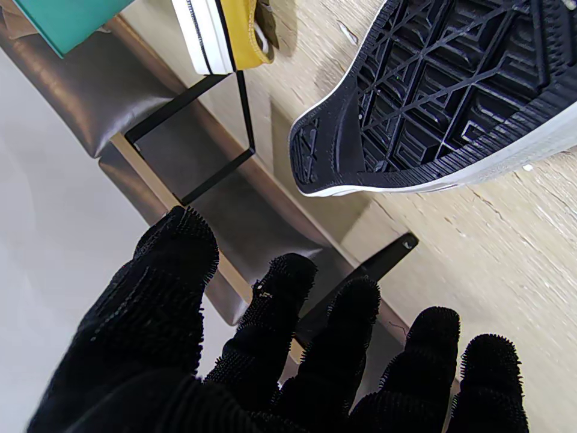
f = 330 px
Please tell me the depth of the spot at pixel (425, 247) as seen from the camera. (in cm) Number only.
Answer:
30.3
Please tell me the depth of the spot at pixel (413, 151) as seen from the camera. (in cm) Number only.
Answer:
12.8
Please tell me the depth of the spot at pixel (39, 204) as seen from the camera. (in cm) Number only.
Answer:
51.1
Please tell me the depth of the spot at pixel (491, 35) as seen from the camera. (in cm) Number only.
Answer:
9.7
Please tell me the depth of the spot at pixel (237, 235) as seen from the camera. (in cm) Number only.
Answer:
55.2
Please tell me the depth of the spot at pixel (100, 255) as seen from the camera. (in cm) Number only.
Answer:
50.9
